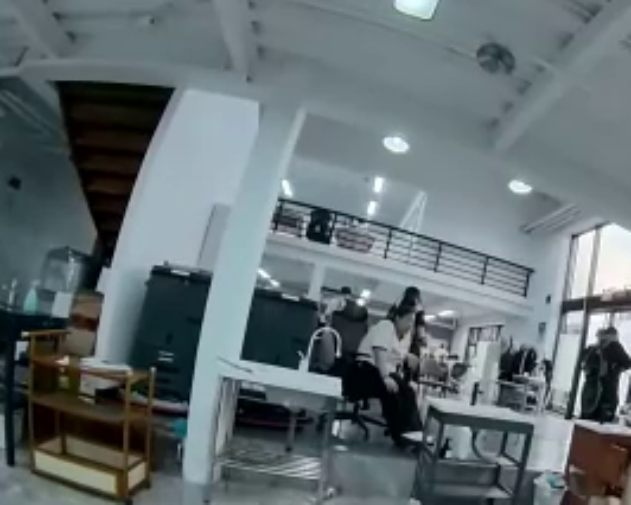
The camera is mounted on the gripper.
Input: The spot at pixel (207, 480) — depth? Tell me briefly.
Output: About 6.4 feet.
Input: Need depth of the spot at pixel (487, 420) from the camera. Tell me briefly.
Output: Somewhere near 6.2 feet.
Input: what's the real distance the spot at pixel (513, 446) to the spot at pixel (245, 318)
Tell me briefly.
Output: Looks like 7.3 feet.
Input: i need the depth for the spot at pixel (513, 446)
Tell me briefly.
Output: 7.1 feet from the camera.
